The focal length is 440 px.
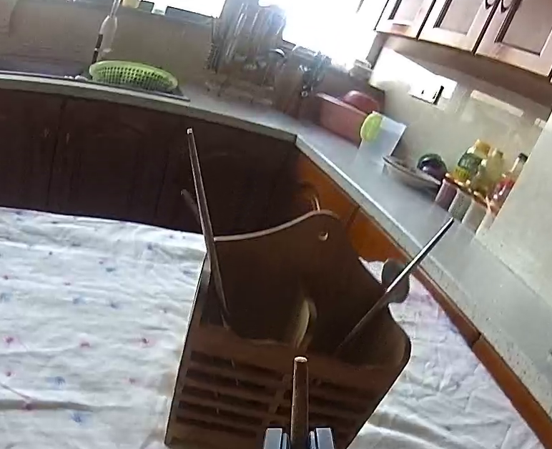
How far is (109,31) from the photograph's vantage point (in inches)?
56.21

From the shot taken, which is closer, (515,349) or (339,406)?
(339,406)

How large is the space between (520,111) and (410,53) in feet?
2.314

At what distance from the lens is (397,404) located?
42.8cm

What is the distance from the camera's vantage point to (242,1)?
150.8 cm

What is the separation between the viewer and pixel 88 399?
0.999ft

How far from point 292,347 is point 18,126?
1.180m

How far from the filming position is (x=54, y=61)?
147.1 cm

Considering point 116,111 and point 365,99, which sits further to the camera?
point 365,99

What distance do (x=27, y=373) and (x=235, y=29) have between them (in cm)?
146.1

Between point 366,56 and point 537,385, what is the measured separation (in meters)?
1.897

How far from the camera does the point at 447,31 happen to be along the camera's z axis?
4.061 ft

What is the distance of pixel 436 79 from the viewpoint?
5.483ft

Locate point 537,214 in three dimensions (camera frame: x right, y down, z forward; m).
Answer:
(0.602, -0.054, 0.902)

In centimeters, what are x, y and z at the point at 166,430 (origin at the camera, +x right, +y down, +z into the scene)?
(-8.6, 15.4, 30.4)

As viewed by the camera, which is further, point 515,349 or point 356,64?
point 356,64

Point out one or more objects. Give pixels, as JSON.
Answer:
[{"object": "metal handle", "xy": [425, 251]}, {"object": "wooden utensil holder", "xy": [285, 363]}, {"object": "dark chopstick", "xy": [203, 206]}]

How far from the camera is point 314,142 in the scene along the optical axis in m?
1.352
